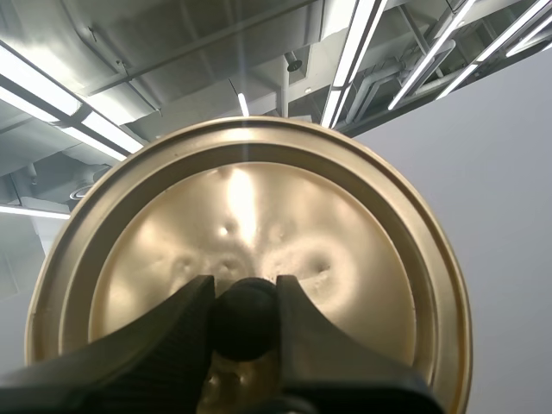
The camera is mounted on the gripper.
In the real scene, the spot at (447, 160) and the spot at (43, 114) are separated by 127.6 cm, point to point.
Measured from the camera, the spot at (396, 307) is 13.5 cm away.
The depth of the spot at (508, 281) is 43.3 cm.
Checking the spot at (331, 264) against the spot at (43, 114), the farther from the camera turns out to be the spot at (43, 114).
